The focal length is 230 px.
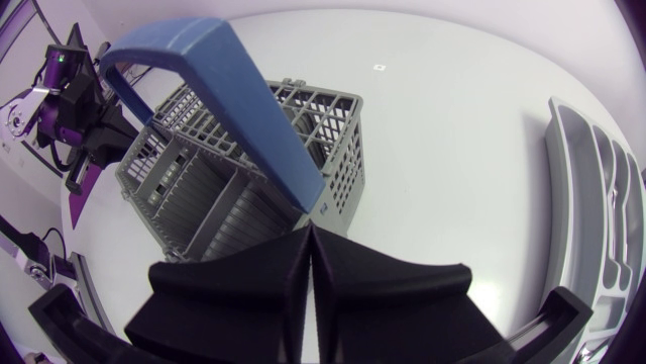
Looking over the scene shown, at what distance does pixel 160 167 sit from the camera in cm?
17.6

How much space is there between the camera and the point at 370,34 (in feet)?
1.31

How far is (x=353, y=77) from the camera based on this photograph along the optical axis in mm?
336

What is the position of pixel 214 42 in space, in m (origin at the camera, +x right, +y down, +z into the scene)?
(-0.025, -0.032, 0.047)

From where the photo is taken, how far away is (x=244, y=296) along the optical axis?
39mm

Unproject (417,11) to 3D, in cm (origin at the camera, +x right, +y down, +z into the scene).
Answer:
(25.6, -39.3, 42.5)

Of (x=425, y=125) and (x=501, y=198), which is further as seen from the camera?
(x=425, y=125)

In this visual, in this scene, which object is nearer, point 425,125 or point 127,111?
point 425,125

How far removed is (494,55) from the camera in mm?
300

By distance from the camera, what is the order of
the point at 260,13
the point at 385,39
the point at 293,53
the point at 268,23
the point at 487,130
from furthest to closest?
1. the point at 260,13
2. the point at 268,23
3. the point at 293,53
4. the point at 385,39
5. the point at 487,130

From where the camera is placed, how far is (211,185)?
0.19 m

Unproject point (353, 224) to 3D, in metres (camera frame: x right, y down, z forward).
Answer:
(0.040, 0.054, 0.221)

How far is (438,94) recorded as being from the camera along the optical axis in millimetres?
279

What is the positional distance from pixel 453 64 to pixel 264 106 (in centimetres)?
38.4

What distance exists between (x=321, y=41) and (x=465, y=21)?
36.1 centimetres

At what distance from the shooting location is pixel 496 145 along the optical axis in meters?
0.22

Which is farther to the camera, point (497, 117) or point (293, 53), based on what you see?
point (293, 53)

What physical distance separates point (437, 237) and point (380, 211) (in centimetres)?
6.5

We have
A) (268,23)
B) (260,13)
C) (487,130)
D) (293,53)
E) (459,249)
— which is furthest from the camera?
(260,13)

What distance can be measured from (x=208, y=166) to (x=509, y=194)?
30.8cm

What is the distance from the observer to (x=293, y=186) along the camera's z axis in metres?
0.09

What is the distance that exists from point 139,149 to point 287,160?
0.745ft

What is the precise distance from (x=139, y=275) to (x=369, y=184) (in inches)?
13.84
